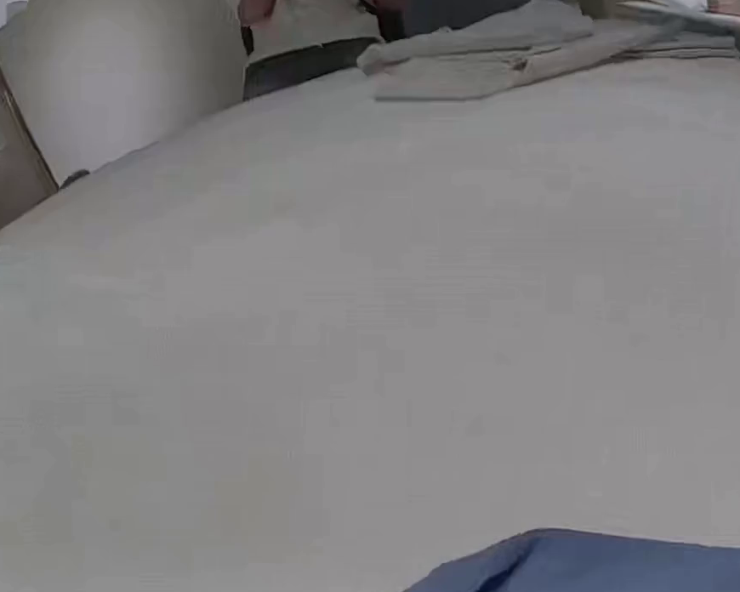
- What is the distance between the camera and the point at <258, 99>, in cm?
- 84.9 centimetres
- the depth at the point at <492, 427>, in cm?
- 16.0 centimetres
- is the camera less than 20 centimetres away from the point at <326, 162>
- no
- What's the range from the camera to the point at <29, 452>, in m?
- 0.224 metres
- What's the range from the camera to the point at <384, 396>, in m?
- 0.184 metres
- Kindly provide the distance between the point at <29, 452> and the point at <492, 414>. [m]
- 0.250 metres
